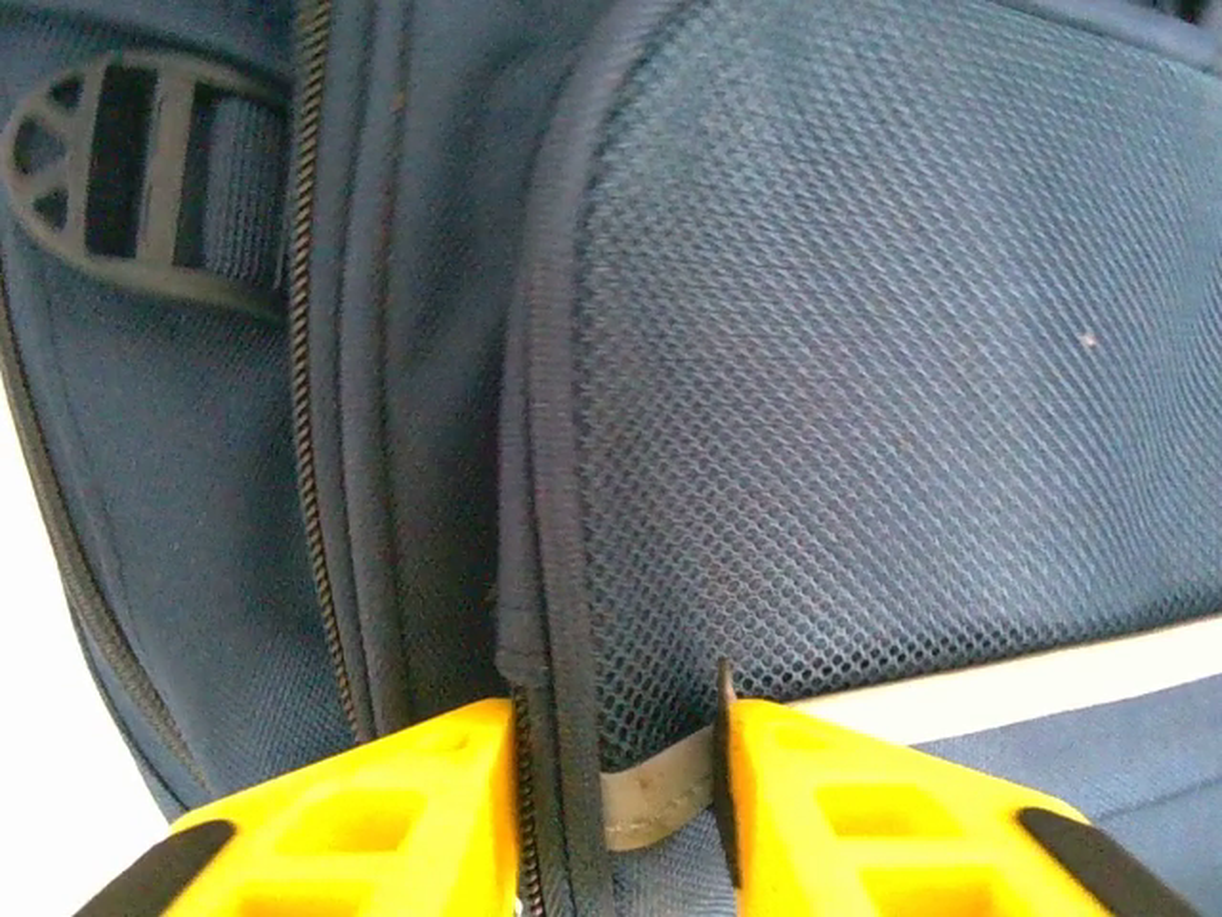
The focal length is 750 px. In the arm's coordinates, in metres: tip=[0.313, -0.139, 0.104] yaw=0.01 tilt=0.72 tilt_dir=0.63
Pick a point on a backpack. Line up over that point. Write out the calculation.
Backpack: pixel (554, 354)
Where the gripper would land: (626, 732)
Gap right in the image ≈ -0.007 m
Gap up in the image ≈ 0.047 m
Image right, in the arm's axes = (cos(yaw), sin(yaw)) = (cos(0.01), sin(0.01)) = (1.000, 0.010)
Image up, in the arm's axes = (-sin(yaw), cos(yaw)) = (-0.010, 1.000)
Move = gap right * image right + gap up * image up = -0.007 * (1.000, 0.010) + 0.047 * (-0.010, 1.000) = (-0.007, 0.047) m
Target = tip + move = (0.313, -0.139) + (-0.007, 0.047) = (0.306, -0.092) m
Length of the move = sqrt((-0.007)^2 + 0.047^2) = 0.048 m
Lined up before moving (within 0.02 m)? 0.048 >= 0.02, so no
